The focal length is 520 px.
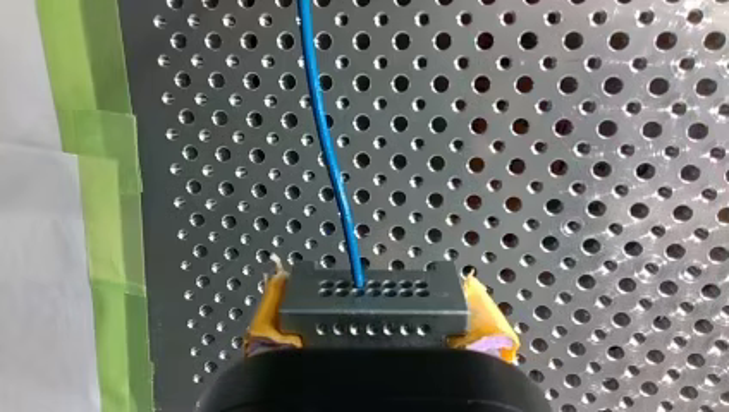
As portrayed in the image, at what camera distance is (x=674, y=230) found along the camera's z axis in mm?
258

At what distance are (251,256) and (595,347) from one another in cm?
20.1

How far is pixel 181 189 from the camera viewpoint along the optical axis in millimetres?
304

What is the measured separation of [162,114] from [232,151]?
1.78 inches

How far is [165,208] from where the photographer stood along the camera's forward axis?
1.015 ft

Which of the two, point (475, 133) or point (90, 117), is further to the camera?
point (90, 117)

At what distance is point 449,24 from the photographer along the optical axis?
25.0 cm

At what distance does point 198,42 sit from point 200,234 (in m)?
0.109

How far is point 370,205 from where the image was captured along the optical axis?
0.284 meters

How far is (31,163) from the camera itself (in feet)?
1.047

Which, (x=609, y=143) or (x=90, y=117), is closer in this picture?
(x=609, y=143)

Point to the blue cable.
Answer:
(329, 148)

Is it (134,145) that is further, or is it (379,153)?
(134,145)

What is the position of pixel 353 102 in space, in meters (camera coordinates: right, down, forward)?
(-0.007, -0.062, 0.270)

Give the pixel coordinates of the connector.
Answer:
(373,301)

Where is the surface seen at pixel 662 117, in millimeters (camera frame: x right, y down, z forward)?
(139, -49, 245)

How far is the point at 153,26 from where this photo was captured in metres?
0.278

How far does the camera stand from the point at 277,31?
267 millimetres

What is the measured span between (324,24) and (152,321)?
0.215 m
